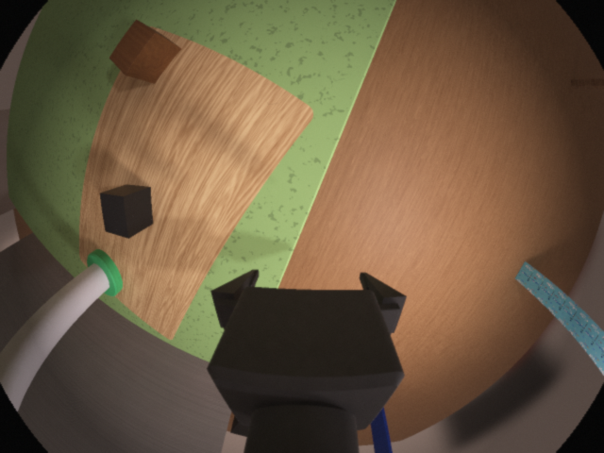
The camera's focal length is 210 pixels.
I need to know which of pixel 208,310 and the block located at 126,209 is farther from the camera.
pixel 208,310
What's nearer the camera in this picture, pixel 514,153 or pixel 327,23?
pixel 327,23
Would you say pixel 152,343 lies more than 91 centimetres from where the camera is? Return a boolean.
False
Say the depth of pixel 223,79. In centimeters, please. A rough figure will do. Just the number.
17
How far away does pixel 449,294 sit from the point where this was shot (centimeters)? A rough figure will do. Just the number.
107
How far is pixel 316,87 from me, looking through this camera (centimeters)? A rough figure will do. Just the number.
17
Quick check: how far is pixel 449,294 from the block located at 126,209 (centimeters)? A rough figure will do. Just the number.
151
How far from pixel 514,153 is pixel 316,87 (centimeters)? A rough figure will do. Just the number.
139
